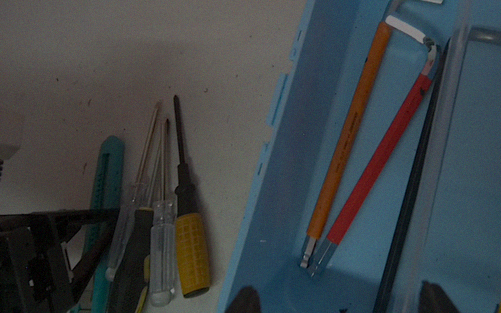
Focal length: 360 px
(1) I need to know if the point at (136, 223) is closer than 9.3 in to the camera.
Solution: no
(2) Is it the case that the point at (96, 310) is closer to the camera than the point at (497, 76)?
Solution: no
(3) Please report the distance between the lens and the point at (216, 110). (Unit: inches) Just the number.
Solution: 13.1
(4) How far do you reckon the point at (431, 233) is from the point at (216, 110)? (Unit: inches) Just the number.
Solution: 8.0
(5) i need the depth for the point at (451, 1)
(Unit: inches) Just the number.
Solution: 9.1
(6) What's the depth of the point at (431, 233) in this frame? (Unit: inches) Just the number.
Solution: 8.8
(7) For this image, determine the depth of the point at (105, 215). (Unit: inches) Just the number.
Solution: 13.6
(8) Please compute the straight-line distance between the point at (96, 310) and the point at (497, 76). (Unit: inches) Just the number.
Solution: 13.9
